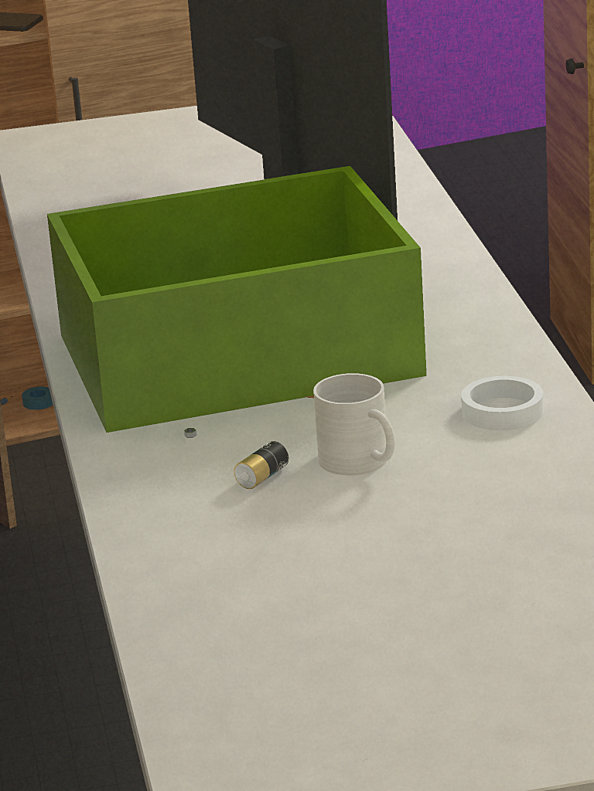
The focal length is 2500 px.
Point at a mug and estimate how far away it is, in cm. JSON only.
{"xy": [352, 424], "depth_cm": 281.0}
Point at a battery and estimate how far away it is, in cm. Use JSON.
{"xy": [261, 465], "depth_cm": 281.6}
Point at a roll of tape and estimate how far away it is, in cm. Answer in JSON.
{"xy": [502, 415], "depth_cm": 290.7}
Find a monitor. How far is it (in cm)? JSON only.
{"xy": [299, 84], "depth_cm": 337.3}
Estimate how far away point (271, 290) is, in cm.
295.7
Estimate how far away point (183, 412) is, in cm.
299.2
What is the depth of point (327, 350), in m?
3.01
